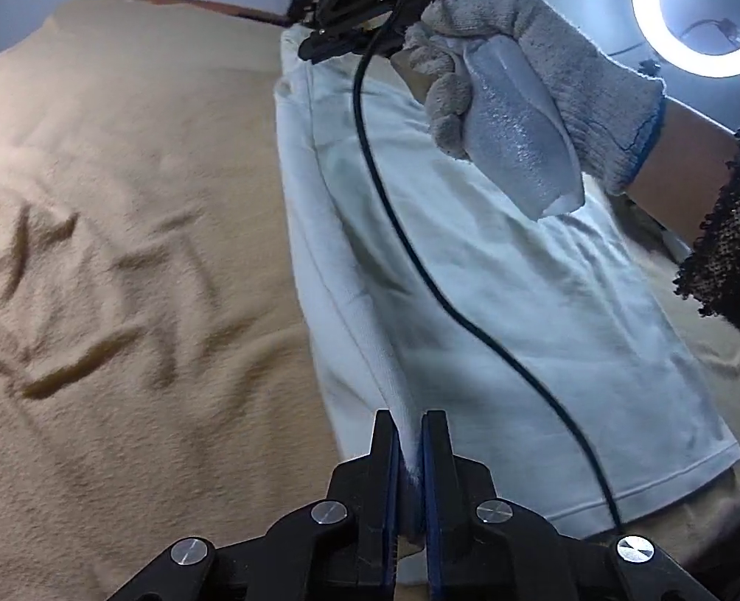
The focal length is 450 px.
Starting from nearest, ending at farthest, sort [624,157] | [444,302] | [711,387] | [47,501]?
[47,501] → [624,157] → [444,302] → [711,387]

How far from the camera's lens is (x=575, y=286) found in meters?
0.30

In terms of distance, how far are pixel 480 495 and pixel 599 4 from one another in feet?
2.39

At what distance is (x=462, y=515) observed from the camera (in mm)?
72

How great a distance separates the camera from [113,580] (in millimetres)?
101

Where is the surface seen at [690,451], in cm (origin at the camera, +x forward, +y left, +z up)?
(24.0, -21.5, -10.3)

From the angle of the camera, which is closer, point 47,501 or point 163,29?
point 47,501

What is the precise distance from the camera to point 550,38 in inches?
6.99

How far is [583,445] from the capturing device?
0.20 meters

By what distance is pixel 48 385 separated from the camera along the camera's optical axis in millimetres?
130

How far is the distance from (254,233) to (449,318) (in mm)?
107

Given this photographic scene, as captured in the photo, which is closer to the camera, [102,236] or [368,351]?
[368,351]

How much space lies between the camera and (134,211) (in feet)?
0.65

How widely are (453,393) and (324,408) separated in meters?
0.06

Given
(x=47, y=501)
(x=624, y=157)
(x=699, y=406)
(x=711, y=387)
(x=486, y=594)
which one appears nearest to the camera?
(x=486, y=594)

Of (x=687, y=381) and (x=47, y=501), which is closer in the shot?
(x=47, y=501)

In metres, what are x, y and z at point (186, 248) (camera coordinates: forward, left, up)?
(0.195, 0.084, 0.024)

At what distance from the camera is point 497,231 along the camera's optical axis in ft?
1.00

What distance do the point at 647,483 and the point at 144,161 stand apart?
1.093 feet

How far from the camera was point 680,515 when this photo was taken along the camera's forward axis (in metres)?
0.20

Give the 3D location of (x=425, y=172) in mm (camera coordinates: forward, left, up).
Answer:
(316, -39, 92)

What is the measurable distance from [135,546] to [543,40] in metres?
0.26

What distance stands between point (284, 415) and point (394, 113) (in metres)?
0.30
